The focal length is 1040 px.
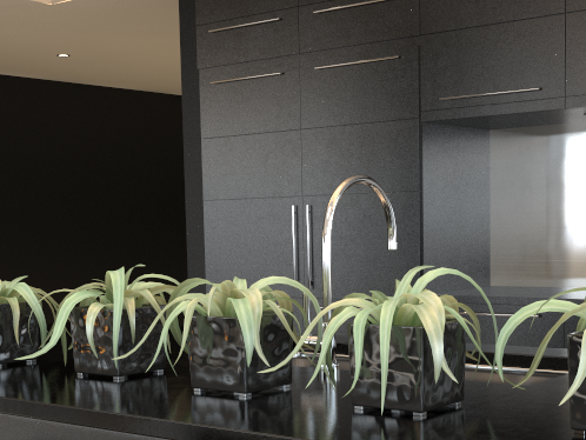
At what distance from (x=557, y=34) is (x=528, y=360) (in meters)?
2.50

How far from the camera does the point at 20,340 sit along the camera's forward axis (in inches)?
96.3

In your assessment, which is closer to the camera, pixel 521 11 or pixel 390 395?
pixel 390 395

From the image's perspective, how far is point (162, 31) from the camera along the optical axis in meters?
7.39

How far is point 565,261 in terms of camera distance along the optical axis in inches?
207

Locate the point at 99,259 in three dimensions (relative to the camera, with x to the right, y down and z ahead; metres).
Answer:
(-1.86, 0.38, 9.96)

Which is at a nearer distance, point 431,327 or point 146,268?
point 431,327

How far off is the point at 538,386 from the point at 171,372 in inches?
31.1

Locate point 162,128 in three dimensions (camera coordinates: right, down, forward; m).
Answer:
(-1.32, -0.91, 10.69)

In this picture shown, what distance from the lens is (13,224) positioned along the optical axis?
920 cm

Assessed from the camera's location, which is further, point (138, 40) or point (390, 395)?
point (138, 40)

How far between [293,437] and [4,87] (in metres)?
8.20

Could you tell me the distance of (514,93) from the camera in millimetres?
4687

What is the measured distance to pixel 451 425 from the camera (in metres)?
1.59

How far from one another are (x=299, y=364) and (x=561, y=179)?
285 cm

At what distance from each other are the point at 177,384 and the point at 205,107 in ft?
12.8

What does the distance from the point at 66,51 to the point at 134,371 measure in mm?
6284

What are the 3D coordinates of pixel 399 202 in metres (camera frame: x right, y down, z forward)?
(0.51, -0.08, 5.06)

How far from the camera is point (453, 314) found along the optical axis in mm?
1680

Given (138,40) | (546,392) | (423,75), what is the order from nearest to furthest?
(546,392)
(423,75)
(138,40)

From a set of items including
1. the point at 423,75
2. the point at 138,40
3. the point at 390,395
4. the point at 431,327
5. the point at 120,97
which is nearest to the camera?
the point at 431,327

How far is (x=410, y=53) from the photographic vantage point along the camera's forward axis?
502cm

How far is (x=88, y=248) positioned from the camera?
986 cm
